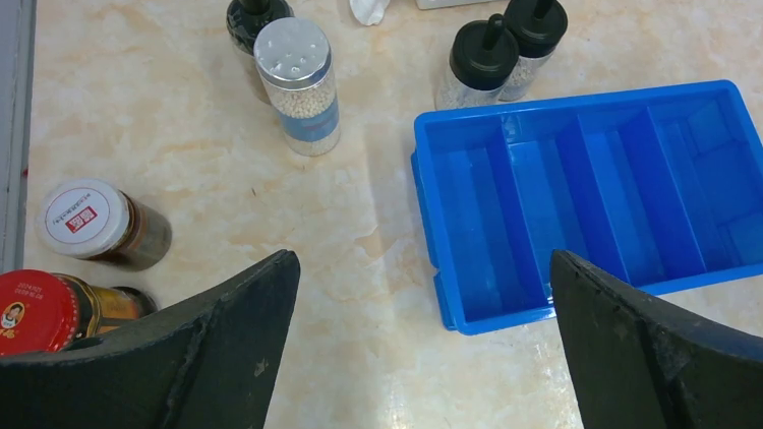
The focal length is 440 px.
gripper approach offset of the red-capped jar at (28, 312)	0.040 m
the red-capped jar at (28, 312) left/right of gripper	left
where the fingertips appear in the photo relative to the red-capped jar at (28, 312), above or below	above
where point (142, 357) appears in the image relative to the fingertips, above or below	below
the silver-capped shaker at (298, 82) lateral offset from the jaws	left by 0.093 m
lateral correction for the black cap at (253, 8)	left by 0.141 m
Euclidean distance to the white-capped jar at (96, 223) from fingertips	0.308 m
